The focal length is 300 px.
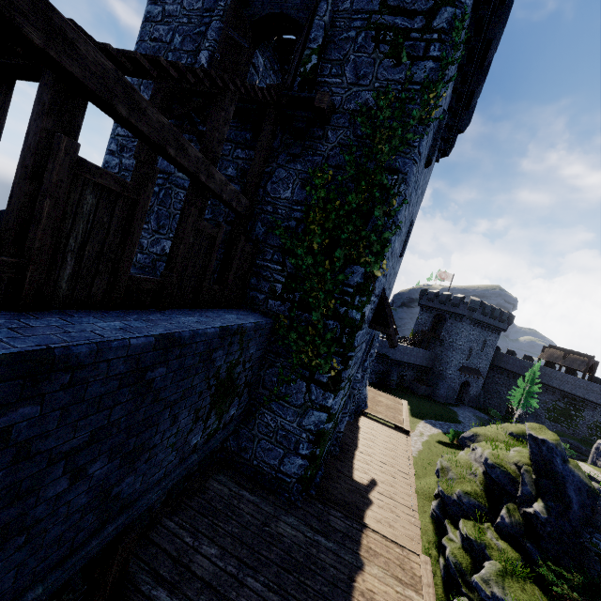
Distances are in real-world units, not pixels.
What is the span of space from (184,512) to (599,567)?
16.5 m

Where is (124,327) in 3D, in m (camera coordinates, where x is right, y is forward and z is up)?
(-1.99, 3.40, -0.30)

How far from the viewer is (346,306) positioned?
7277 millimetres

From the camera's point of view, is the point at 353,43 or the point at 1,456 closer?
the point at 1,456

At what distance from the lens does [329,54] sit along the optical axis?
772 cm

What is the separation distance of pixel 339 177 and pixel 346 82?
2.54 metres

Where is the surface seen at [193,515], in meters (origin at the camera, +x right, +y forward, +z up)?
(-2.13, 6.00, -4.29)

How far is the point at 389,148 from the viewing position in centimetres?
709

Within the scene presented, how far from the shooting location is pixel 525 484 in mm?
14148

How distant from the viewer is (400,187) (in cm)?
711

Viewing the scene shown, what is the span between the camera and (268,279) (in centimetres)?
795

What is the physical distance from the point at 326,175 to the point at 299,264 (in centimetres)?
226

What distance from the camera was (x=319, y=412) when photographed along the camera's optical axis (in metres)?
7.39

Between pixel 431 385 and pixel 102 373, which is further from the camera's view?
pixel 431 385

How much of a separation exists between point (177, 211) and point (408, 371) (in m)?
48.1

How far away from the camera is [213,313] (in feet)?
19.6

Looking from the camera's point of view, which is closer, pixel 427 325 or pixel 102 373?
pixel 102 373

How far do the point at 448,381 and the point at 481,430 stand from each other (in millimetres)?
28776

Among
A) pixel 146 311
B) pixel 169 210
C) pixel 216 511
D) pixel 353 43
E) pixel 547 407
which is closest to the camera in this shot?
pixel 146 311

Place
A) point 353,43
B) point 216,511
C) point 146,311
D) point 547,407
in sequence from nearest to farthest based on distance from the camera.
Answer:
point 146,311 → point 216,511 → point 353,43 → point 547,407

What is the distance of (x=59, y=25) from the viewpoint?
2.59 meters

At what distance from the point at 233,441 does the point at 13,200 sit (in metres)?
6.94

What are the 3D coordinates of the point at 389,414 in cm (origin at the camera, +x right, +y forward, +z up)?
(458, 1552, -589)
